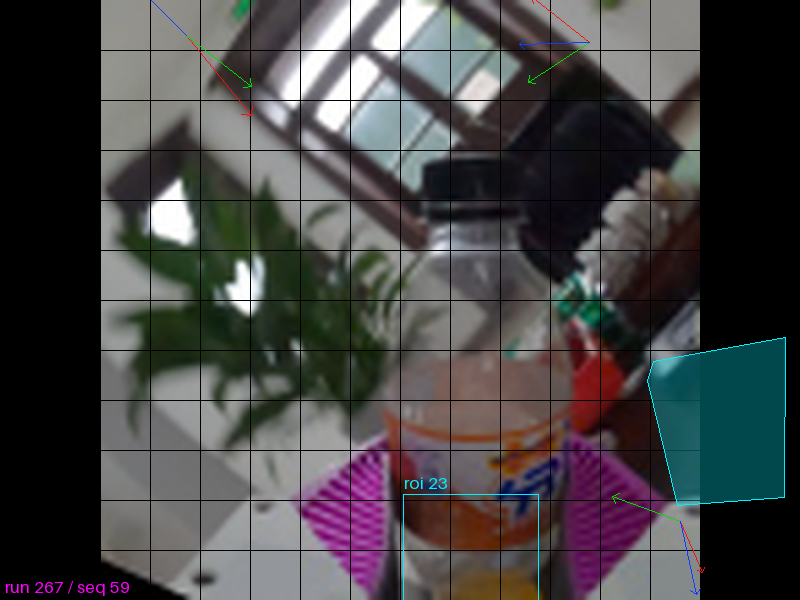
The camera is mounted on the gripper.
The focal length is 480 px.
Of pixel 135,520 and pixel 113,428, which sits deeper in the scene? pixel 135,520
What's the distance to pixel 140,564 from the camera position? 2.95 metres
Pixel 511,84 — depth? 3.27 metres
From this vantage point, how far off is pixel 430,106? 3.47 metres
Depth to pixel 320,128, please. 3.65 metres
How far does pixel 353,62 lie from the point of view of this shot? 3.45 metres
